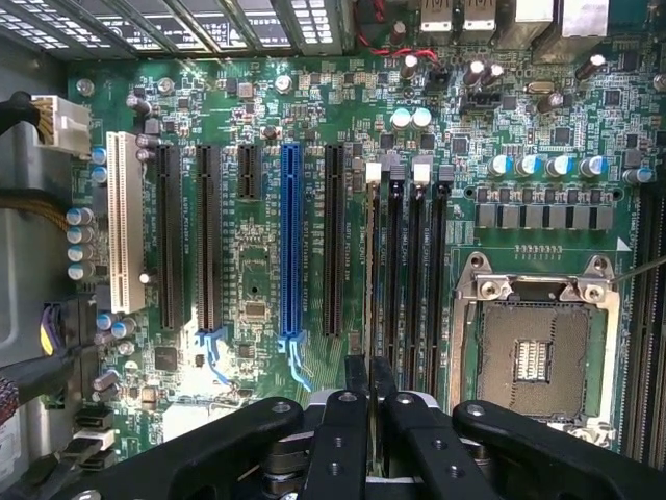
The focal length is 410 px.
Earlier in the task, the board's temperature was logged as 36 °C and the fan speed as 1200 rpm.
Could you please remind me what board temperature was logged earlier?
36 °C
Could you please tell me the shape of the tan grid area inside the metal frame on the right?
Roughly square
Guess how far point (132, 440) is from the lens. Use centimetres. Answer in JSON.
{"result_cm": 21.5}
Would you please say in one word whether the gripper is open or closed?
Closed
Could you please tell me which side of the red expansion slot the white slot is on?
There's no red slot; it's blue
